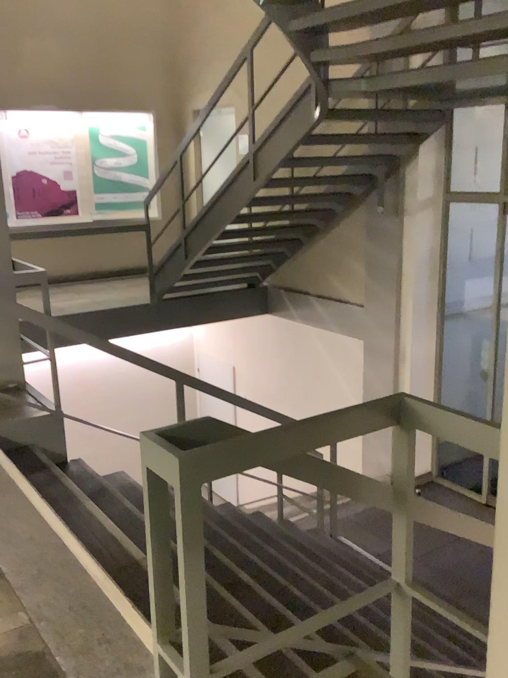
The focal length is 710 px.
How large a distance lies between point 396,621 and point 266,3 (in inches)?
153

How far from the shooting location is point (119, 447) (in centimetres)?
460

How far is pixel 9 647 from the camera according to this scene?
2290 mm

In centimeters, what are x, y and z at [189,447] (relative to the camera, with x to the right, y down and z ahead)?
(-16, 26, 173)

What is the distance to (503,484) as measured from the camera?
118 centimetres

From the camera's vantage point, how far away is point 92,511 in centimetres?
357

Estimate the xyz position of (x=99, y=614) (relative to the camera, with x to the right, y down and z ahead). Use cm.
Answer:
(-54, 96, 247)

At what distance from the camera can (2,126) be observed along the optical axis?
4.65 metres

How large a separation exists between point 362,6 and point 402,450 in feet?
9.84

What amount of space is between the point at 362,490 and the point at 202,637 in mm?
632

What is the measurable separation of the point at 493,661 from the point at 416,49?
145 inches

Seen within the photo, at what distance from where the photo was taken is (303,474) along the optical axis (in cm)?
179

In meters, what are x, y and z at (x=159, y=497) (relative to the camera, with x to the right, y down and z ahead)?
(-0.23, 0.39, 1.75)

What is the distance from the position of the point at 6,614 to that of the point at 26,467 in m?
1.47

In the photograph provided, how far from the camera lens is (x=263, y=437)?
1728 millimetres

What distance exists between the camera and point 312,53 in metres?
4.71

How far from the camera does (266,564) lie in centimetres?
391
